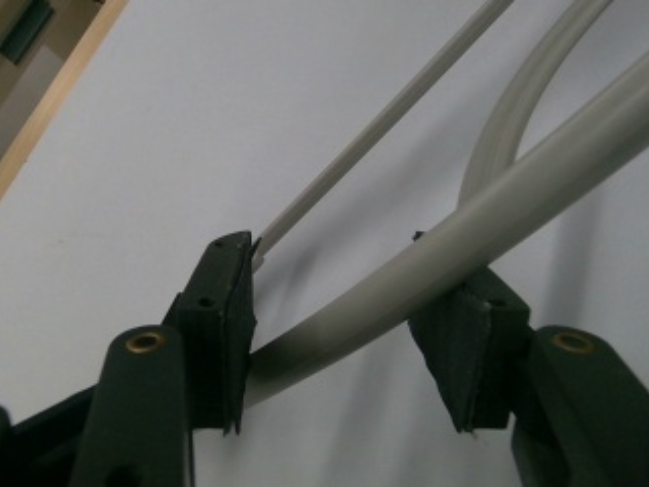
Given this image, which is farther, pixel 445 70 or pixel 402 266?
pixel 445 70

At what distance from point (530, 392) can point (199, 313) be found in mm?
54

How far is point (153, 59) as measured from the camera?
0.29m

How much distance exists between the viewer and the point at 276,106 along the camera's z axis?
221 mm

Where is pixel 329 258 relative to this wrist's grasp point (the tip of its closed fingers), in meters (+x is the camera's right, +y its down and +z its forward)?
(0.001, -0.001, 0.057)

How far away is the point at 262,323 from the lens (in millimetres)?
169

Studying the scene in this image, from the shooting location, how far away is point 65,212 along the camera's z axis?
0.837 ft

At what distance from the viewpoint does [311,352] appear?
8.8 cm

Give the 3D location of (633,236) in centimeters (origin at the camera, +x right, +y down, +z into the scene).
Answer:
(8.9, -0.2, 13.4)

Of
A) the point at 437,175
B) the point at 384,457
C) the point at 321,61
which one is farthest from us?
the point at 321,61

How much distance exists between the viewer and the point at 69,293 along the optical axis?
0.22 meters

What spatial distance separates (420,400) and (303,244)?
73 millimetres

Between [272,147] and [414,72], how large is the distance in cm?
7.2

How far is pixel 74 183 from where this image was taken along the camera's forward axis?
0.872ft

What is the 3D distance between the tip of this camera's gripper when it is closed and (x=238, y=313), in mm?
33

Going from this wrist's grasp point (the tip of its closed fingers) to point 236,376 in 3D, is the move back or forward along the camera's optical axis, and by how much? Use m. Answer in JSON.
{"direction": "back", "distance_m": 0.030}

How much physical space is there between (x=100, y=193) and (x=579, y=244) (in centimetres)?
23.9

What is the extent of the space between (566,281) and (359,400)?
7.2cm

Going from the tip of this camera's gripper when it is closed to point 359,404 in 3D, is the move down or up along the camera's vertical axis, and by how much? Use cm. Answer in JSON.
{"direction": "down", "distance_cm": 4.5}

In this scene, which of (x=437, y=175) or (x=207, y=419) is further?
(x=437, y=175)

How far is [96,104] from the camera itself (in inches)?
11.75

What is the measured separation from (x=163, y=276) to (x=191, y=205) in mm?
38

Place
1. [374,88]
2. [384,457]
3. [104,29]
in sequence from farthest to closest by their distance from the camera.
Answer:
[104,29]
[374,88]
[384,457]

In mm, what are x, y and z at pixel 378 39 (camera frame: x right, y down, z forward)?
(25, -98, 213)

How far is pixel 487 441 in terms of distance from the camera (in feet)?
0.41

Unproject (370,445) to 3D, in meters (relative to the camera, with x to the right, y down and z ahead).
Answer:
(0.014, 0.062, 0.136)

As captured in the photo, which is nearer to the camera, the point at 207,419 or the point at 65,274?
the point at 207,419
